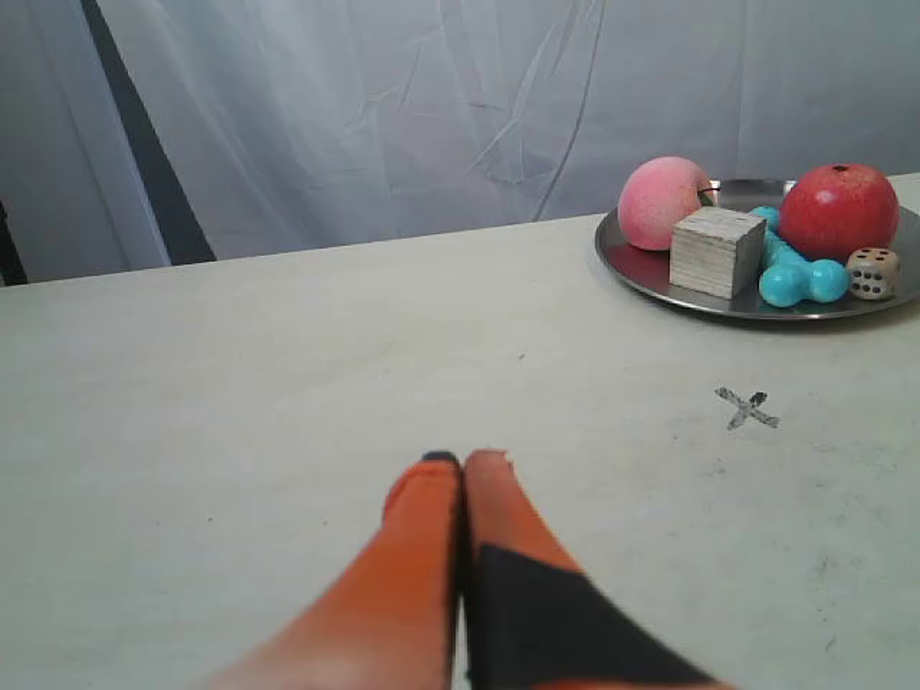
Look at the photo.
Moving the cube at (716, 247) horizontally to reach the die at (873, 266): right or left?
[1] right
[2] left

1

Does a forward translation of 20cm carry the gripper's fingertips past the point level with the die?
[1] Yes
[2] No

2

